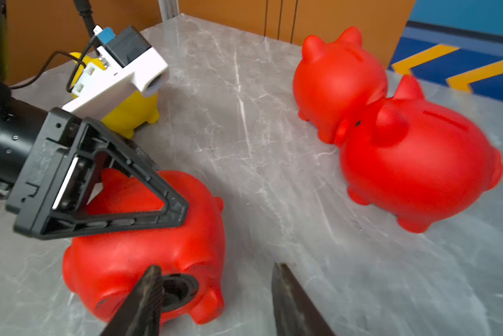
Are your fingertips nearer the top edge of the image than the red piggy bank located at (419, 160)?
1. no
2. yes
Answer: 1
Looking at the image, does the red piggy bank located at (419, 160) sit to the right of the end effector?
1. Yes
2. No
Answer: 1
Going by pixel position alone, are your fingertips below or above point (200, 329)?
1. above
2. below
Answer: 1
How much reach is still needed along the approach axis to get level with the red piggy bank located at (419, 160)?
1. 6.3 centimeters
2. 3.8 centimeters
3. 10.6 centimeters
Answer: 3
